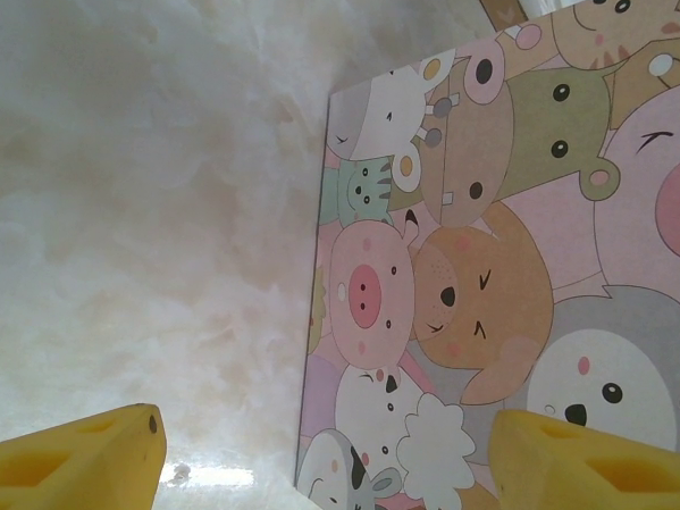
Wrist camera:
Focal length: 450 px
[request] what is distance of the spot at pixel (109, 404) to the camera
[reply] The distance from the camera to the spot at pixel (109, 404) is 17.2 cm.
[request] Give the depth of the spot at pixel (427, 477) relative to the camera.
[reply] The estimated depth of the spot at pixel (427, 477) from the camera is 17.0 cm.
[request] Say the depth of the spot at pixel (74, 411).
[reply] The range from the camera to the spot at pixel (74, 411) is 16.3 cm.
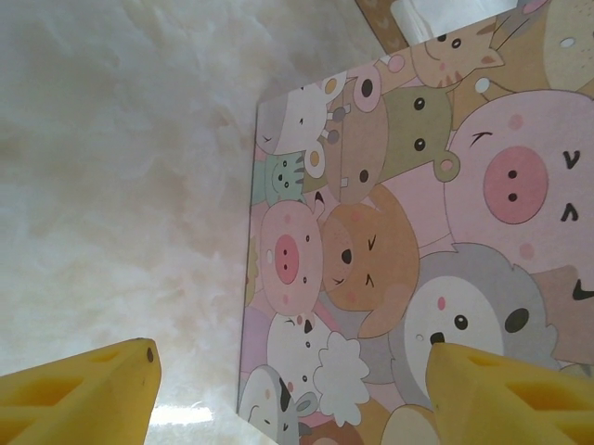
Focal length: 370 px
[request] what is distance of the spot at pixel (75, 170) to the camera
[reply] The distance from the camera to the spot at pixel (75, 170) is 17.6 cm.
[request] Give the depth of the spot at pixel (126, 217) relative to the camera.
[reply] The estimated depth of the spot at pixel (126, 217) from the camera is 19.2 cm.
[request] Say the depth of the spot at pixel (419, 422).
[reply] The range from the camera to the spot at pixel (419, 422) is 14.6 cm.
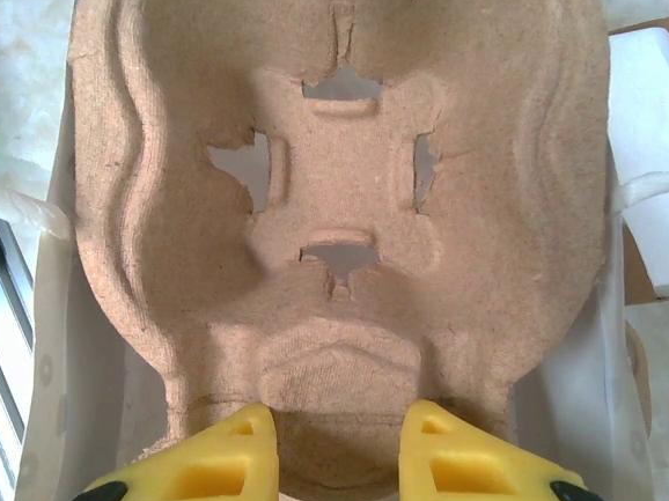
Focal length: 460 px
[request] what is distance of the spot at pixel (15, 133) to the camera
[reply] The distance from the camera to the spot at pixel (15, 133) is 36.4 cm.
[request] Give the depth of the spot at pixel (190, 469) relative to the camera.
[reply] The estimated depth of the spot at pixel (190, 469) from the camera is 6.9 cm.
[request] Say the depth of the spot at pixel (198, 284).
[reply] The range from the camera to the spot at pixel (198, 284) is 10.1 cm.
